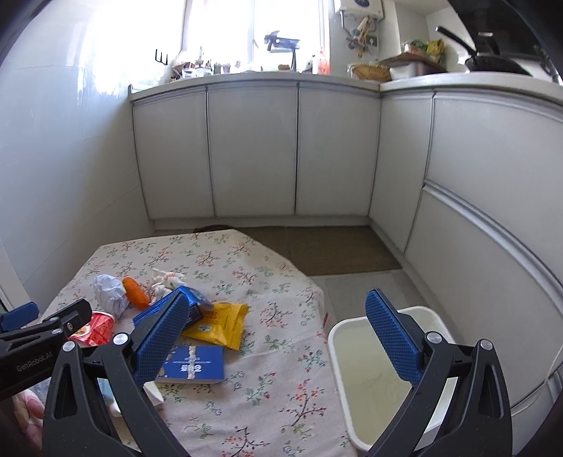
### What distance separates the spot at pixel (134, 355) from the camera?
0.056 m.

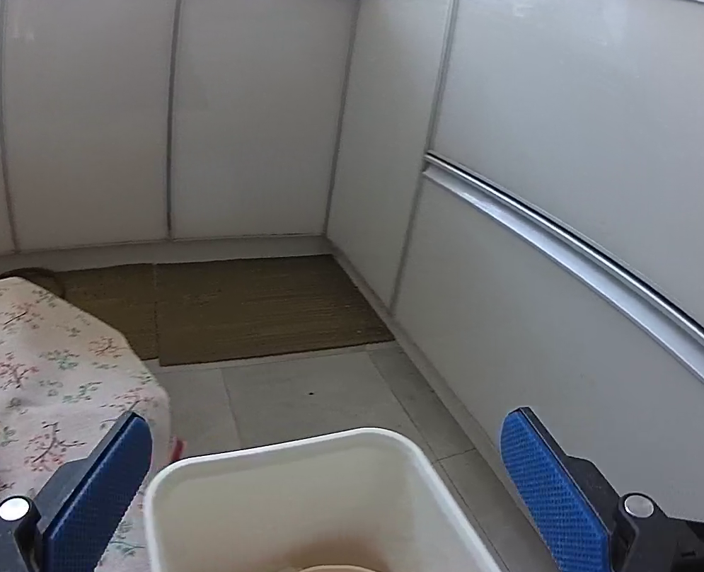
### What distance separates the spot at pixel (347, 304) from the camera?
1.010 m.

